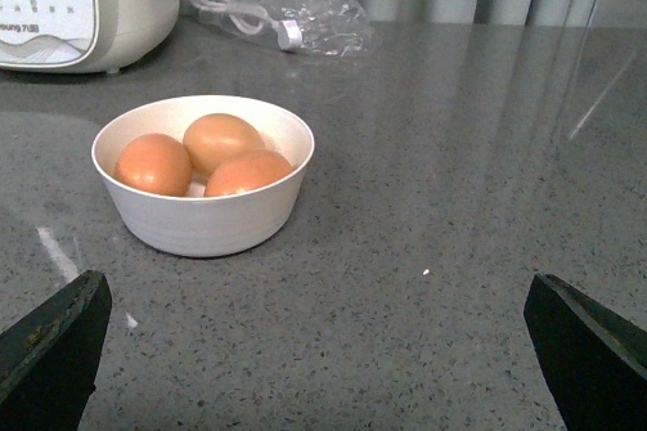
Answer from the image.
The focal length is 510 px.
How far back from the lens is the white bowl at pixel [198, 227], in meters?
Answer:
0.242 m, roughly.
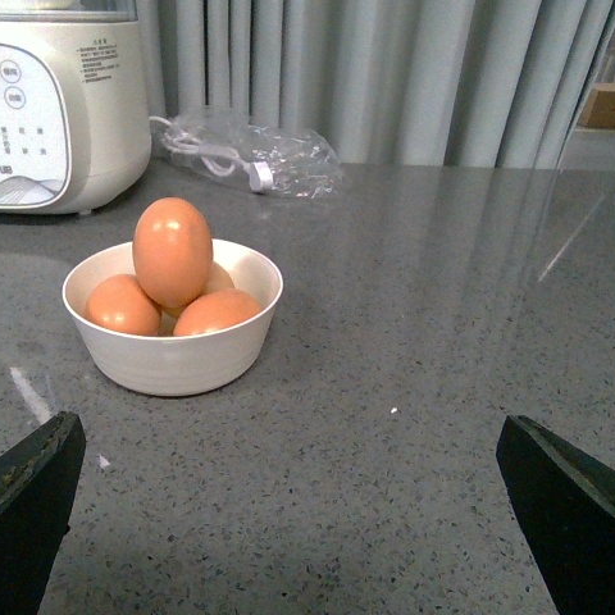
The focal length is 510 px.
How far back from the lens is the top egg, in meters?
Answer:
0.260 m, roughly.
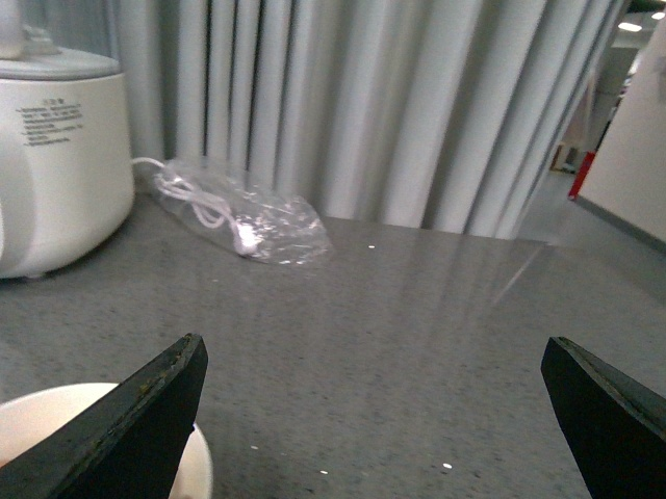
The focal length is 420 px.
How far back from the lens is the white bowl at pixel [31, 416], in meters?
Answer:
0.194 m, roughly.
